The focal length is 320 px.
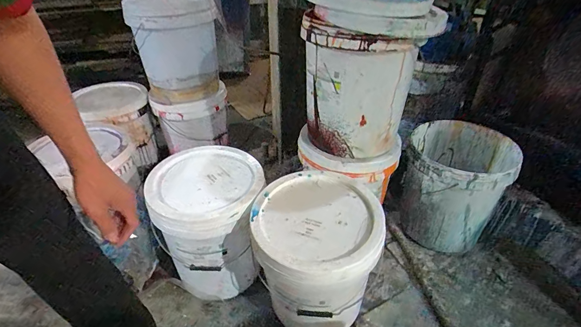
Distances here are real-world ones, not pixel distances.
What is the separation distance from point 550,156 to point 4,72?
6.000 feet

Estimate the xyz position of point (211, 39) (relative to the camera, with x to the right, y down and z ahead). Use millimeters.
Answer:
(-297, -467, 1217)

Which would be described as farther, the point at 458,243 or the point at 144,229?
the point at 458,243

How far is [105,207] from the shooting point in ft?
1.499

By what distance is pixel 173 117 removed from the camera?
1.284m

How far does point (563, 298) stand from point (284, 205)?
2.851ft

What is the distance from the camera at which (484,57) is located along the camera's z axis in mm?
1201

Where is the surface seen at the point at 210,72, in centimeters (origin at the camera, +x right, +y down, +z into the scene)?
(-31.0, -35.0, 124.5)

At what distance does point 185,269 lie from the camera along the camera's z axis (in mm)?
896

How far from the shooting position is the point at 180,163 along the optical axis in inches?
36.97

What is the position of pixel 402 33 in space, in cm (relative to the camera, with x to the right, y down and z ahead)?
(23.3, -27.0, 67.0)

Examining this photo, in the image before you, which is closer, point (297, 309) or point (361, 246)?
point (361, 246)

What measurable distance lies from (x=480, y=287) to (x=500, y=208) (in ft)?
0.904

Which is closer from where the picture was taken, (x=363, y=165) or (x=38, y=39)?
(x=38, y=39)

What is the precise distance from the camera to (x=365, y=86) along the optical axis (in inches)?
30.72

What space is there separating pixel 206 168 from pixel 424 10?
26.68 inches

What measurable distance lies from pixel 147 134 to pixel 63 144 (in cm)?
103.5

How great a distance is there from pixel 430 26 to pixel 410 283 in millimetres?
742

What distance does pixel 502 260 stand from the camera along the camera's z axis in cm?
105.8

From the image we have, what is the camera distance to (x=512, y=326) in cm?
89.3

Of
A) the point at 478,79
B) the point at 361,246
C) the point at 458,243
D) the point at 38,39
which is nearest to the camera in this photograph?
the point at 38,39

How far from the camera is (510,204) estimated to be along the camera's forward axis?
106.9cm

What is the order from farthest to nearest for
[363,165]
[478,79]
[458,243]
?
[478,79]
[458,243]
[363,165]
